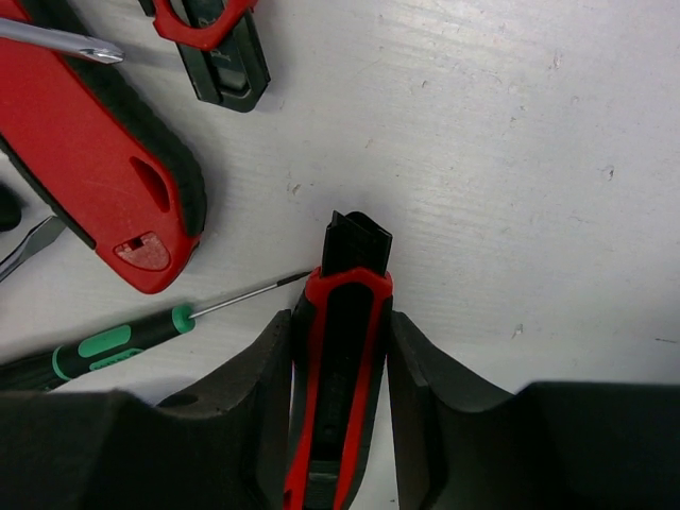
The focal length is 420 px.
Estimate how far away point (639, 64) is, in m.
0.121
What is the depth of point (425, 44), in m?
0.116
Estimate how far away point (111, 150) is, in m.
0.107
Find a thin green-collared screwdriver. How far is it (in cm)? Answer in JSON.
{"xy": [46, 371], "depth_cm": 14.8}
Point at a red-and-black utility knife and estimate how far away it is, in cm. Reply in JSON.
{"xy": [81, 137], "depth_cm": 10.6}
